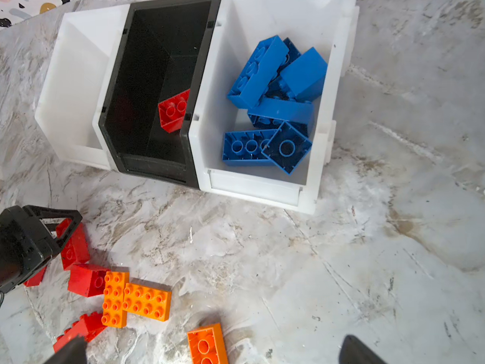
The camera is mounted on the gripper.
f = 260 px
Whether the black bin @ 154,55 is to the gripper's right.
1: Yes 2: No
Answer: 2
After a 0.2 m push forward along its pointing axis, is the end effector still shy of the black bin @ 154,55?
1: Yes 2: No
Answer: 1
Based on the hand-eye camera, up or down to aim at the black bin @ 154,55?
1: down 2: up
Answer: 2
